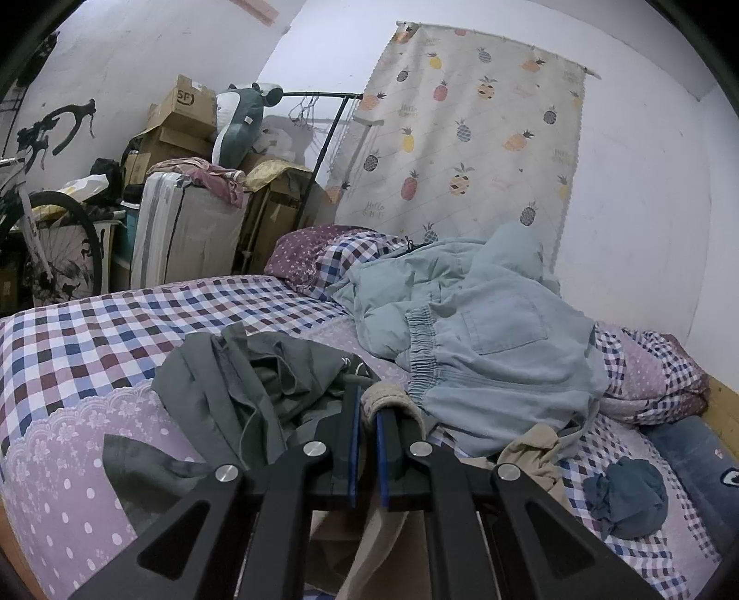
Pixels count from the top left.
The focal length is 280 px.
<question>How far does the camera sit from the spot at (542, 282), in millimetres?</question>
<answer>Its depth is about 603 mm.</answer>
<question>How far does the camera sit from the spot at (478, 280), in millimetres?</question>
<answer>Its depth is about 624 mm.</answer>
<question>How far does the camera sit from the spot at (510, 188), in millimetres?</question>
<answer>Its depth is about 1104 mm.</answer>
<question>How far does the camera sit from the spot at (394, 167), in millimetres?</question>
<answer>Its depth is about 1279 mm.</answer>
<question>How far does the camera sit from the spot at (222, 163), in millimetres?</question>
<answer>Its depth is about 1030 mm.</answer>
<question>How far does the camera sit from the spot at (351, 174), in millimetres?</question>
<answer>Its depth is about 1362 mm.</answer>
